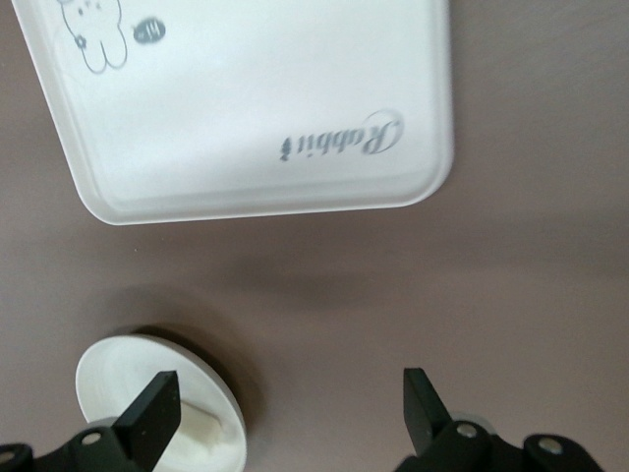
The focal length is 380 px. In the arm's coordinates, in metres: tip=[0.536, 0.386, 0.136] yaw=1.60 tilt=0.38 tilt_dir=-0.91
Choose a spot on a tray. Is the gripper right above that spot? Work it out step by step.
Tray: at (256, 107)
Where the gripper would land: (356, 258)
Offset right in the picture ~ -0.073 m
Offset up in the picture ~ 0.108 m
Picture right, in the arm's axes = (cos(yaw), sin(yaw)) = (cos(1.60), sin(1.60)) = (-0.029, 1.000)
Picture up, in the arm's axes = (-sin(yaw), cos(yaw)) = (-1.000, -0.029)
Move = offset right * picture right + offset up * picture up = -0.073 * (-0.029, 1.000) + 0.108 * (-1.000, -0.029) = (-0.106, -0.076) m
Goal = tip + move = (0.536, 0.386) + (-0.106, -0.076) = (0.430, 0.310) m
Length of the move = sqrt((-0.106)**2 + (-0.076)**2) = 0.130 m
Lined up (within 0.02 m)? 0.130 >= 0.02, so no
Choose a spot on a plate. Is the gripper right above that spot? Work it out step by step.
Plate: at (118, 368)
Where the gripper would land: (356, 258)
Offset right in the picture ~ -0.242 m
Offset up in the picture ~ -0.144 m
Picture right, in the arm's axes = (cos(yaw), sin(yaw)) = (cos(1.60), sin(1.60)) = (-0.029, 1.000)
Picture up, in the arm's axes = (-sin(yaw), cos(yaw)) = (-1.000, -0.029)
Move = offset right * picture right + offset up * picture up = -0.242 * (-0.029, 1.000) + (-0.144) * (-1.000, -0.029) = (0.151, -0.238) m
Goal = tip + move = (0.536, 0.386) + (0.151, -0.238) = (0.687, 0.148) m
Length of the move = sqrt(0.151**2 + (-0.238)**2) = 0.282 m
Lined up (within 0.02 m)? 0.282 >= 0.02, so no
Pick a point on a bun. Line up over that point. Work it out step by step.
Bun: at (202, 430)
Where the gripper would land: (356, 258)
Offset right in the picture ~ -0.148 m
Offset up in the picture ~ -0.197 m
Picture right, in the arm's axes = (cos(yaw), sin(yaw)) = (cos(1.60), sin(1.60)) = (-0.029, 1.000)
Picture up, in the arm's axes = (-sin(yaw), cos(yaw)) = (-1.000, -0.029)
Move = offset right * picture right + offset up * picture up = -0.148 * (-0.029, 1.000) + (-0.197) * (-1.000, -0.029) = (0.201, -0.142) m
Goal = tip + move = (0.536, 0.386) + (0.201, -0.142) = (0.737, 0.244) m
Length of the move = sqrt(0.201**2 + (-0.142)**2) = 0.246 m
Lined up before the move (within 0.02 m)? 0.246 >= 0.02, so no
